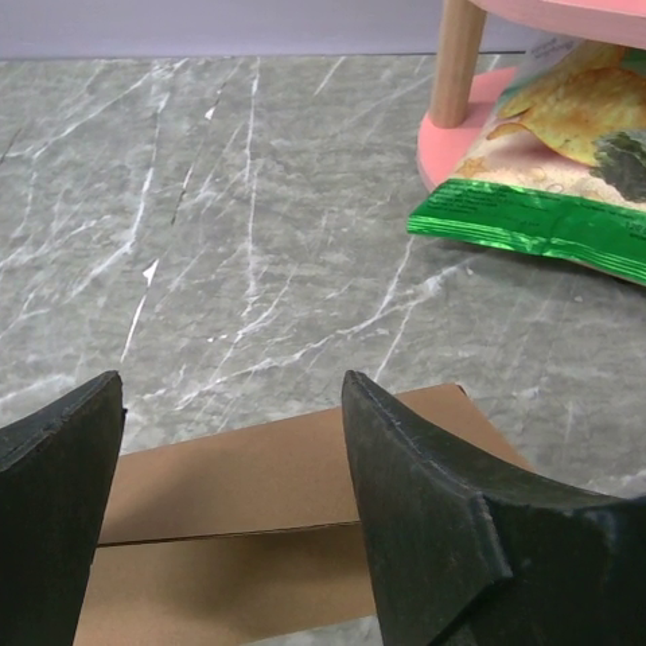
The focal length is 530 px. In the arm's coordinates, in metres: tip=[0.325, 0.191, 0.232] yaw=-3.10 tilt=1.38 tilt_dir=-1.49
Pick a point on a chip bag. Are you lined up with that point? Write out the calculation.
Chip bag: at (564, 175)
Where the gripper would land, going straight down: (258, 426)
Error right in the image ≈ 0.170 m
Error up in the image ≈ 0.176 m
Image right, in the arm's axes = (cos(yaw), sin(yaw)) = (cos(-3.10), sin(-3.10)) = (-0.999, -0.042)
Image up, in the arm's axes = (-sin(yaw), cos(yaw)) = (0.042, -0.999)
Move = error right × image right + error up × image up = 0.170 × (-0.999, -0.042) + 0.176 × (0.042, -0.999) = (-0.162, -0.183) m
Target = tip + move = (0.325, 0.191) + (-0.162, -0.183) = (0.163, 0.008) m
Length of the move = √((-0.162)² + (-0.183)²) = 0.244 m
Lined up (within 0.02 m)? 0.244 ≥ 0.02, so no
